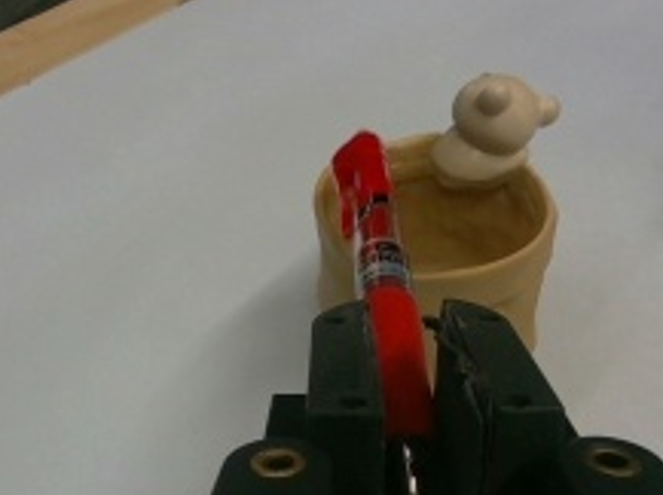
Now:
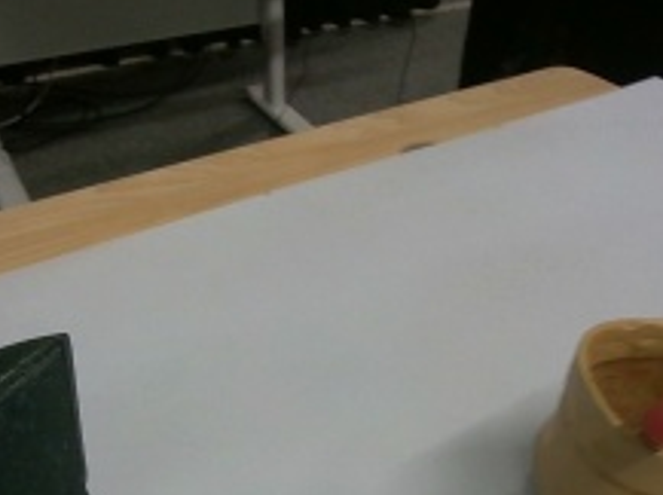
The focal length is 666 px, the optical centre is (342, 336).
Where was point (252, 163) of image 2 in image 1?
[13, 50]
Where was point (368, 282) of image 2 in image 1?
[150, 160]
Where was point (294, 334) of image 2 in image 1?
[78, 231]
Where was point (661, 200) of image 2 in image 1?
[445, 12]
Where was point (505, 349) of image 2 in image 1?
[296, 200]
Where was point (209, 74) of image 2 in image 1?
out of view
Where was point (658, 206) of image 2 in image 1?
[442, 19]
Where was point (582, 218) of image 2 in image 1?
[366, 46]
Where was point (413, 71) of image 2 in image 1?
out of view
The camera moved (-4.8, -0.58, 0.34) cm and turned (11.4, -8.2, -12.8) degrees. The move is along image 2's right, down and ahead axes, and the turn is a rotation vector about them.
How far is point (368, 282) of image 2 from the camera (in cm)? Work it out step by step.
Match in image 1: (150, 160)
Lens distortion: small
Corrected for the turn = (150, 160) rotated by (-11.4, 8.2, 12.8) degrees = (281, 273)
Disparity in x = 281 - 368 = -87 px
Pixels from centre = 281 - 342 = -61 px
Depth = (focal length * move right - pixels from centre * move ahead) / disparity = (666 * (-4.8) - (-61) * 0.34) / (-87) = (-3196.8 - (-20.74)) / (-87) = -3176.06 / (-87) = 36.5 cm
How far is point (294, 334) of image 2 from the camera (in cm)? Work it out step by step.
Match in image 1: (78, 231)
Lens distortion: small
Corrected for the turn = (78, 231) rotated by (-11.4, 8.2, 12.8) degrees = (200, 323)
Disparity in x = 200 - 294 = -94 px
Pixels from centre = 200 - 342 = -142 px
Depth = (focal length * move right - pixels from centre * move ahead) / disparity = (666 * (-4.8) - (-142) * 0.34) / (-94) = (-3196.8 - (-48.28)) / (-94) = -3148.52 / (-94) = 33.5 cm
